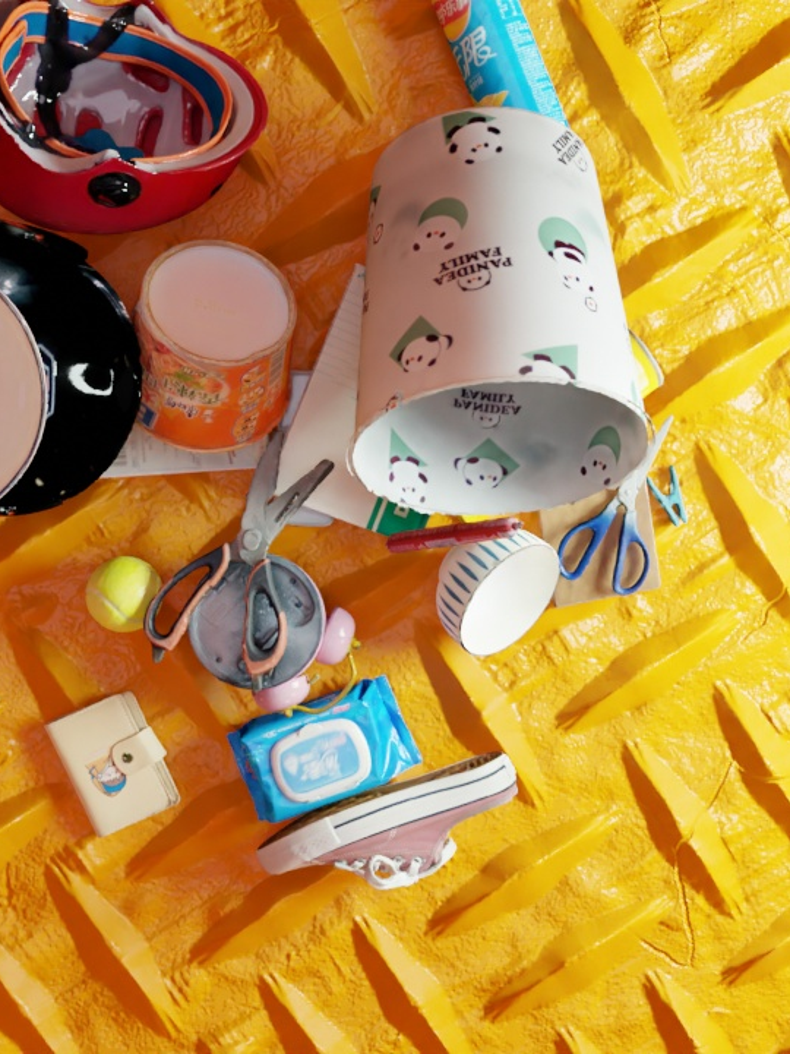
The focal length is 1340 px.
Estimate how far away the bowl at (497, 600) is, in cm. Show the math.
Opposite edges: (497, 538), (497, 653)
Physical size parallel to the image plane ~ 10.0 cm
Size in the image = 653 - 538 = 115 px
Depth = focal length * physical size / size in the image = 1340 * 10.0 / 115 = 116.5 cm
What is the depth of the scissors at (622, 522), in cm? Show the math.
Opposite edges: (667, 417), (651, 587)
Physical size parallel to the image plane ~ 15.1 cm
Size in the image = sqrt((667 - 651)**2 + (587 - 417)**2) = 171 px
Depth = focal length * physical size / size in the image = 1340 * 15.1 / 171 = 118.3 cm
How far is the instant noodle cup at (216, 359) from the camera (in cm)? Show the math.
Opposite edges: (213, 239), (213, 452)
Physical size parallel to the image plane ~ 17.1 cm
Size in the image = 452 - 239 = 213 px
Depth = focal length * physical size / size in the image = 1340 * 17.1 / 213 = 107.6 cm
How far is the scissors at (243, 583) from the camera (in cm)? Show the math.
Opposite edges: (333, 462), (193, 653)
Physical size parallel to the image plane ~ 19.8 cm
Size in the image = sqrt((333 - 193)**2 + (653 - 462)**2) = 237 px
Depth = focal length * physical size / size in the image = 1340 * 19.8 / 237 = 111.9 cm
